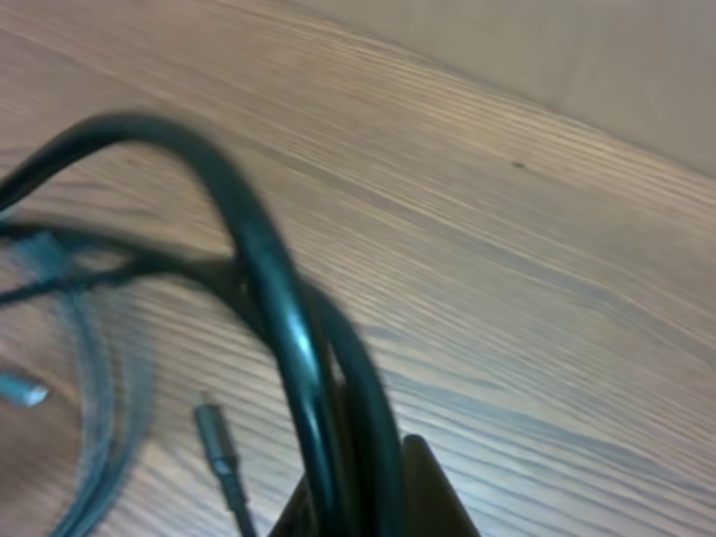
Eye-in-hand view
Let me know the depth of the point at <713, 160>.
42.9 cm

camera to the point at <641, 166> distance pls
43.7 cm

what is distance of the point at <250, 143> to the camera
42.5 cm

